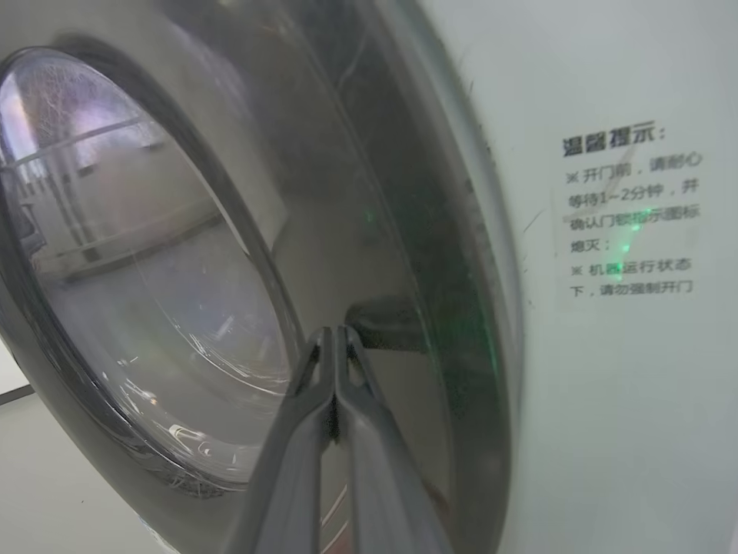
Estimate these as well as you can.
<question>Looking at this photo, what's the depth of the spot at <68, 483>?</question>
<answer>76.7 cm</answer>
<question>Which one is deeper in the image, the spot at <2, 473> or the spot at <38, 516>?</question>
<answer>the spot at <2, 473></answer>
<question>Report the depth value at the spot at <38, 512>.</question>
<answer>70.3 cm</answer>
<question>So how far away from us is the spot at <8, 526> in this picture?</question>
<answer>67.6 cm</answer>
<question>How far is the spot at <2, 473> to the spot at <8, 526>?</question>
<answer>20.6 cm</answer>
